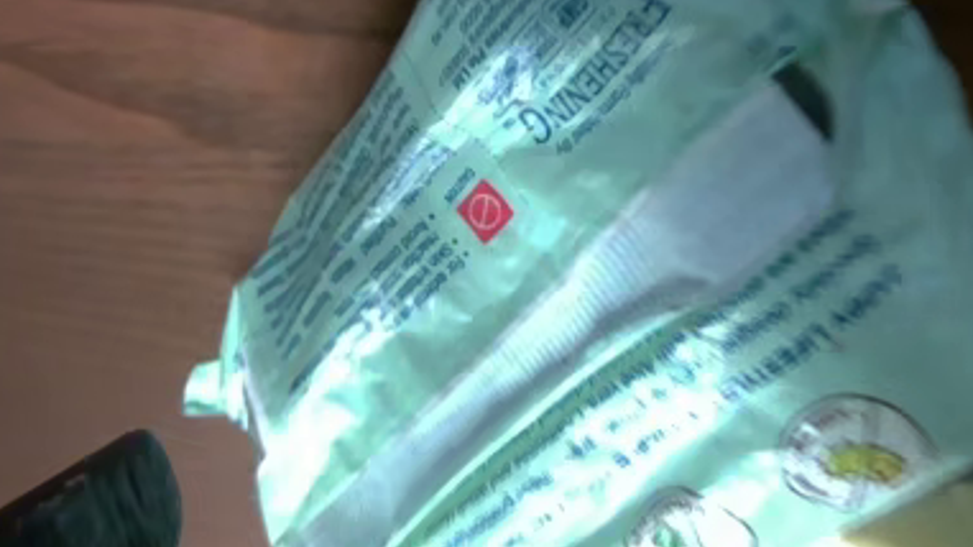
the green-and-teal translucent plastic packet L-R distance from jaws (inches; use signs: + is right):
0.3
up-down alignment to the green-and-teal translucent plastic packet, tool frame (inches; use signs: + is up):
1.1
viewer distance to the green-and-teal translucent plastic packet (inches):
3.0
